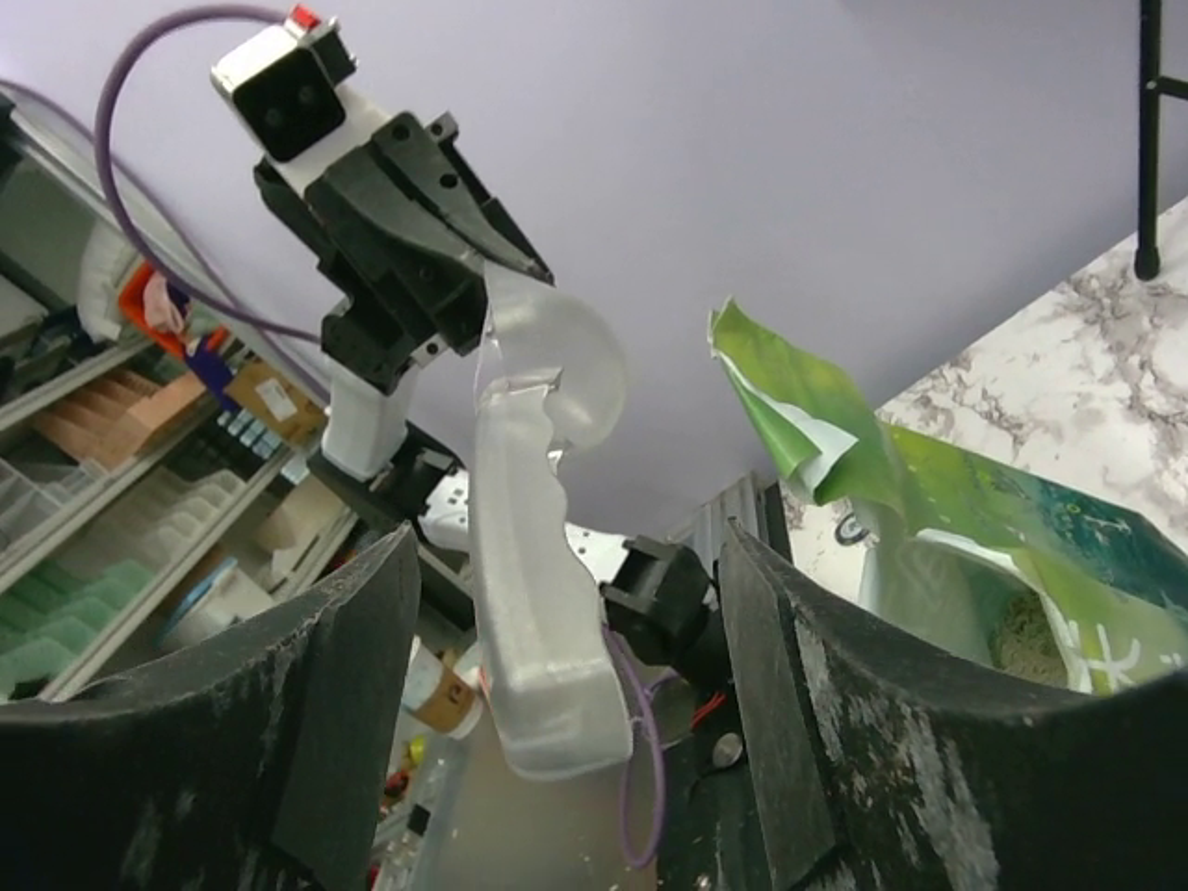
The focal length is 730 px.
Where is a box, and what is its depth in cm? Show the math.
Position in the image: (257, 388)
Opposite edges: (238, 372), (312, 431)
Apparent span = √((312 - 238)² + (431 - 372)²) = 95 px
Physical span ≈ 29.0 cm
Depth = focal length × physical span / apparent span = 730 × 29.0 / 95 = 222.8 cm
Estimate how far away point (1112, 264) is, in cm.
66.2
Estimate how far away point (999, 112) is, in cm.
66.1
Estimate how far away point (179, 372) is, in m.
2.509
